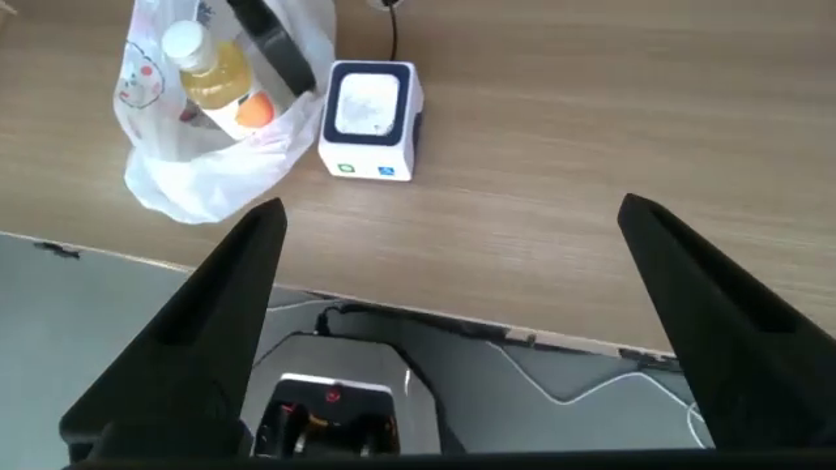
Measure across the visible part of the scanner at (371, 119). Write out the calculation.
Actual size ≈ 12.2 cm
Opposite edges: (362, 178), (380, 62)
Size in the image = sqrt((380 - 362)^2 + (178 - 62)^2) = 117 px
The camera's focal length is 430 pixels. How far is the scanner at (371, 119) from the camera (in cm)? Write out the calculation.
Depth = focal length * actual size / size in the image = 430 * 12.2 / 117 = 44.8 cm
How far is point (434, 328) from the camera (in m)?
1.182
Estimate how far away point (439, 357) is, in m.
1.174
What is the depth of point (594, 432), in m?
1.092
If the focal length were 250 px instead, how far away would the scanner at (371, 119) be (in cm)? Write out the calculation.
Depth = focal length * actual size / size in the image = 250 * 12.2 / 117 = 26.1 cm
